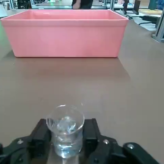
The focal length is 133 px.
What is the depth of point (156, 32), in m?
0.548
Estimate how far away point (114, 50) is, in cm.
36.5
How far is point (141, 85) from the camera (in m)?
0.271
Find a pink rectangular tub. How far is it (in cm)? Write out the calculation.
Location: (65, 37)
Opposite edges: (6, 33), (123, 33)
Apparent size = 123 - 6 = 117 px
Actual size ≈ 30.1 cm
Depth = focal length * actual size / apparent size = 133 * 30.1 / 117 = 34.2 cm
